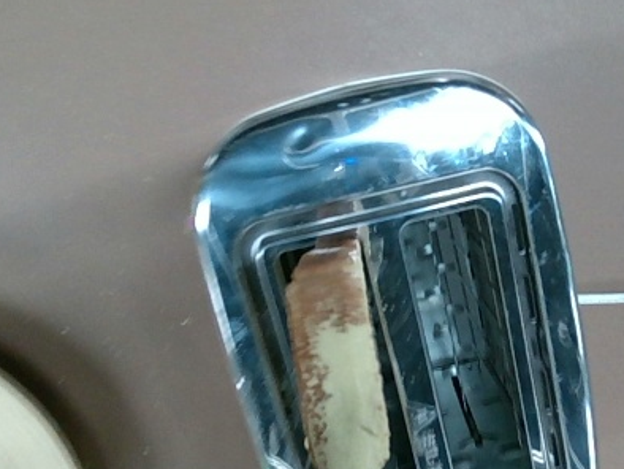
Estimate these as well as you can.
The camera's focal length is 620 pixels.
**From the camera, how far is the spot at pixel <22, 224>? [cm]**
Roughly 44.9 cm.

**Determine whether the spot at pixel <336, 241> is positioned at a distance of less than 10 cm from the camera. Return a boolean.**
False

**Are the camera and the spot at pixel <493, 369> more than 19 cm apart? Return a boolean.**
True

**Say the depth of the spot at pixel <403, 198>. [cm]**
Roughly 24.6 cm.

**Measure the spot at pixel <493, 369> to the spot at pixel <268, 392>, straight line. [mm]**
Roughly 155 mm.

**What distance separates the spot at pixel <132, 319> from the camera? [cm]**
Roughly 45.9 cm.

